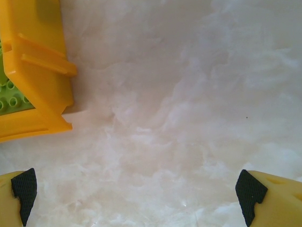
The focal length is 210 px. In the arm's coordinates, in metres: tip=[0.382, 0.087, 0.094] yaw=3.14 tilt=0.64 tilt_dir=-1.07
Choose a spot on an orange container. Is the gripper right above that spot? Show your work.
Orange container: at (38, 35)
Spot straight below the gripper: (169, 154)
Offset right in the picture ≈ -0.093 m
Offset up in the picture ≈ 0.096 m
Picture right, in the arm's axes = (cos(yaw), sin(yaw)) = (cos(3.14), sin(3.14)) = (-1.000, 0.002)
Picture up, in the arm's axes = (-sin(yaw), cos(yaw)) = (-0.002, -1.000)
Move = offset right × picture right + offset up × picture up = -0.093 × (-1.000, 0.002) + 0.096 × (-0.002, -1.000) = (0.093, -0.096) m
New position = tip + move = (0.382, 0.087) + (0.093, -0.096) = (0.475, -0.009) m
Distance to move = √(0.093² + (-0.096)²) = 0.134 m
Lined up (within 0.02 m)? 0.134 ≥ 0.02, so no
